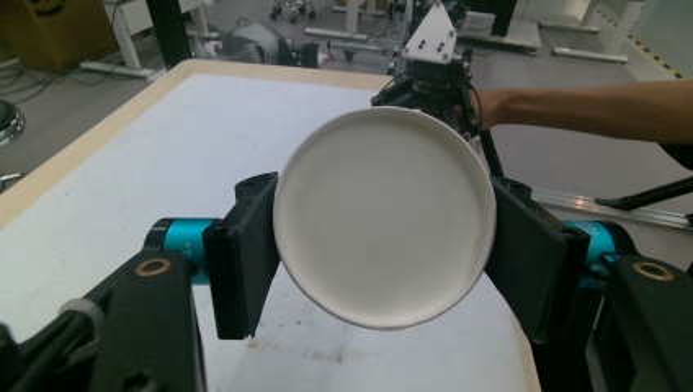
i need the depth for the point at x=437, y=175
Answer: 9.0cm
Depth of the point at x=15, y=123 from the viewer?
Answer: 92.7cm
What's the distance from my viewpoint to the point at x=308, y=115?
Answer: 55.9cm
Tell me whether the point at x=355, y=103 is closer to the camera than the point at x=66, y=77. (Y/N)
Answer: Y
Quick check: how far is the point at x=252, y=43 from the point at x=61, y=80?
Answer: 111.5cm
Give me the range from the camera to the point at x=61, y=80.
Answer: 197.5cm
